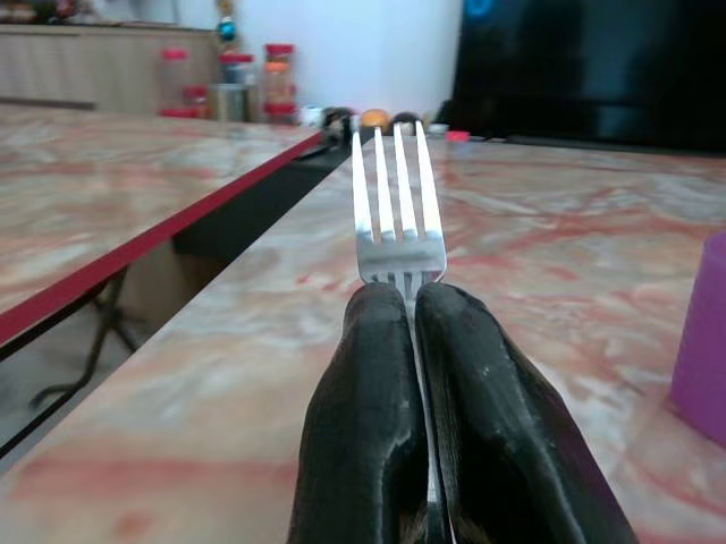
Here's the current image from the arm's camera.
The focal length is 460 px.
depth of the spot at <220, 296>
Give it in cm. about 30.1 cm
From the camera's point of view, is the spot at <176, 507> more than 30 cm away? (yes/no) no
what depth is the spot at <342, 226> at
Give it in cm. about 42.1 cm
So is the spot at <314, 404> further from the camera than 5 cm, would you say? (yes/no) yes
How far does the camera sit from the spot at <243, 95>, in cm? about 130.0 cm
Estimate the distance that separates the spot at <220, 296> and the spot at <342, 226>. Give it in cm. about 15.3 cm
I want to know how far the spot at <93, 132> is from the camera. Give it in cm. about 78.5 cm
